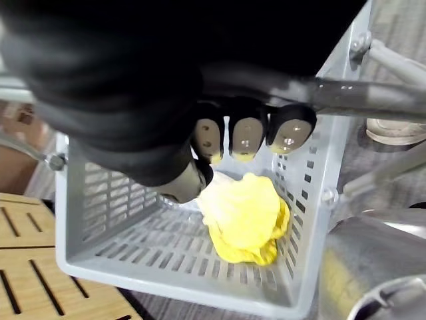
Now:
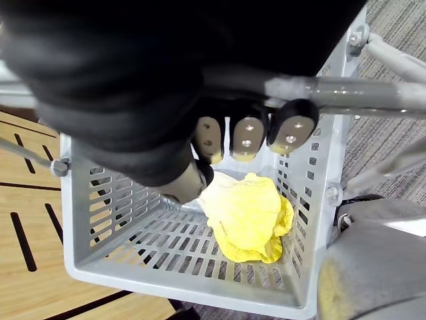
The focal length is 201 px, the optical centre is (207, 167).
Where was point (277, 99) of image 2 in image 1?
on the gripper
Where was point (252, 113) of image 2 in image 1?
on the gripper
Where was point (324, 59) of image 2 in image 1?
on the gripper
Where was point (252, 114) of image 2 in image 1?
on the gripper
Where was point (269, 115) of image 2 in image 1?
on the gripper
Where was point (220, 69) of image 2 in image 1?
on the gripper
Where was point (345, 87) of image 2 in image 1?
on the gripper
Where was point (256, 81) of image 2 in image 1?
on the gripper
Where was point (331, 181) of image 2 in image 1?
moved
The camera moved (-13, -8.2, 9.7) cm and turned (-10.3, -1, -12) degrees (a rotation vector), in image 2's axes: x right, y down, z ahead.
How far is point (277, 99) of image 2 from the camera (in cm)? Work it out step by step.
Match in image 1: it moves with the camera, so can't triangulate
Estimated depth: about 7.4 cm
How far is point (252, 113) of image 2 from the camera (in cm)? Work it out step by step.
Match in image 1: it moves with the camera, so can't triangulate
Estimated depth: about 7.6 cm
